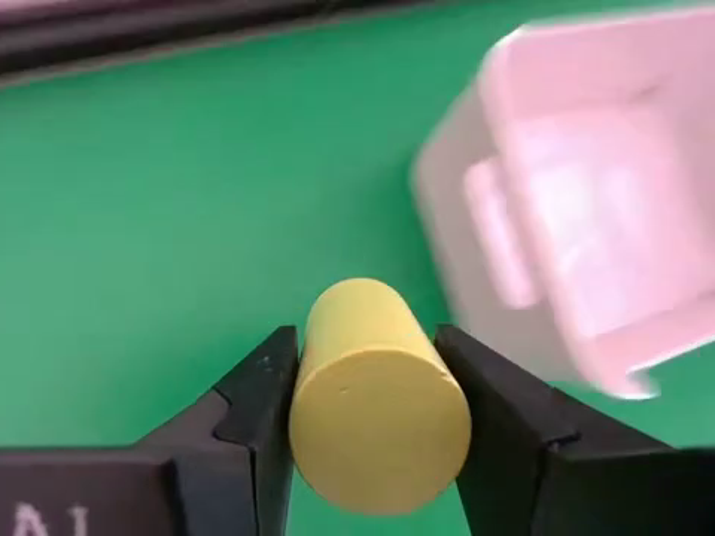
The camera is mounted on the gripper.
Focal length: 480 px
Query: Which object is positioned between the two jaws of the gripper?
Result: A yellow cylindrical block
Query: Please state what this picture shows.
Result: The picture shows a black gripper grasping a yellow cylindrical block over a green surface, with a pale pink open container nearby.
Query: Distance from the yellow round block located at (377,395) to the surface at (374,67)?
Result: around 8.6 in
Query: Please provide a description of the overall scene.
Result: A black gripper holds a yellow cylindrical block between its two jaws above a green surface. A pale pink, open container is situated to the upper right. A dark strip runs along the top left edge of the view.
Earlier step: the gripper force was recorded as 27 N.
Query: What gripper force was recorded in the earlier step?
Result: 27 N
